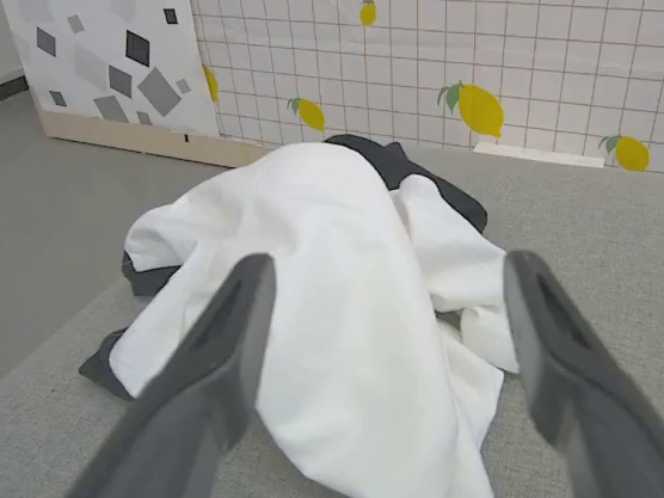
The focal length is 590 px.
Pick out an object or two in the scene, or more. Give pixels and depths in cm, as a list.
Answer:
- garment (344, 345): 23.8 cm

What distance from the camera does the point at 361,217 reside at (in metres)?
0.257

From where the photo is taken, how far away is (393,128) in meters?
1.081

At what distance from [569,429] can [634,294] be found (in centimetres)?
28.6

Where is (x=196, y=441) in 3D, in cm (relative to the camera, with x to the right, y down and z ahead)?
(-1.7, 2.4, 7.5)

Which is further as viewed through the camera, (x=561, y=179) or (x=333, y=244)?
(x=561, y=179)

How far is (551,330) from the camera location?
89mm

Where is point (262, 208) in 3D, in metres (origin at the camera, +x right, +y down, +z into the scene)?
(-0.033, -0.020, 0.277)

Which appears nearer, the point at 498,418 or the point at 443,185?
the point at 498,418

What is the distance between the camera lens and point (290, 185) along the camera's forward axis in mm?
277

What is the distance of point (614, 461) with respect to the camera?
0.067 m

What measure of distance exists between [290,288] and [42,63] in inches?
55.58

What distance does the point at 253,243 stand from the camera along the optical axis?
272 millimetres

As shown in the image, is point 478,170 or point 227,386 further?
point 478,170

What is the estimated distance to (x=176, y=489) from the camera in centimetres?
7.0

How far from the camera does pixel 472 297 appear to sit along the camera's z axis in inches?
11.31

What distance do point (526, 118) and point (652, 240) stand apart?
647 millimetres

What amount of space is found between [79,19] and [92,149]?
1.197 feet
